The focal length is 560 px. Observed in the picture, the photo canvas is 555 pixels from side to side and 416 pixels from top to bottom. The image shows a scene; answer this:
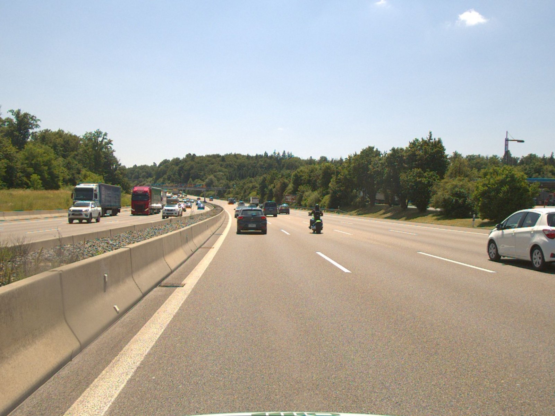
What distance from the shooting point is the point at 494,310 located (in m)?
8.54

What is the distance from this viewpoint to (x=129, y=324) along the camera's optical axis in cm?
727

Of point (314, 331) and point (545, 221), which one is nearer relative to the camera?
point (314, 331)

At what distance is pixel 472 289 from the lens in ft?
34.9

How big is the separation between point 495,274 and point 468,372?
844 centimetres

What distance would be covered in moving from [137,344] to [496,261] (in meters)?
12.6

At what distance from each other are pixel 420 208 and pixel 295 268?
6520 centimetres

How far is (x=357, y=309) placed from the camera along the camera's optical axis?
853 centimetres

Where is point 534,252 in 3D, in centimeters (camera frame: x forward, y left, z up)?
(1423, -647, -107)

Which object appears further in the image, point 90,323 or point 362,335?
point 362,335

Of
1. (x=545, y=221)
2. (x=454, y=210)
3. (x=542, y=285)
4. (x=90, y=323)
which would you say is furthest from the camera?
(x=454, y=210)

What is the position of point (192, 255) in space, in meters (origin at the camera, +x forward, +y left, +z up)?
(17.71, 2.69, -1.43)

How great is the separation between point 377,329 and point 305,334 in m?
0.95

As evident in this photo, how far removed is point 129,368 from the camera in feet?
17.4

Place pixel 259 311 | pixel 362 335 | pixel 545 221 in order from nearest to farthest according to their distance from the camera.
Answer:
pixel 362 335, pixel 259 311, pixel 545 221

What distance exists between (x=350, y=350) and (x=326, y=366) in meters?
0.74

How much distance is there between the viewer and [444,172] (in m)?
79.4

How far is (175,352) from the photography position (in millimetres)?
5898

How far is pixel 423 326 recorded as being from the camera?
7339 millimetres

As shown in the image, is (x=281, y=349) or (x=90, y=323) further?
(x=90, y=323)

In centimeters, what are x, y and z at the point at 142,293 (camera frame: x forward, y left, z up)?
(922, 224, -135)

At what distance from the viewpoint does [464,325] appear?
7396 millimetres

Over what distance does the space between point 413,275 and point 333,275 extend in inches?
73.7
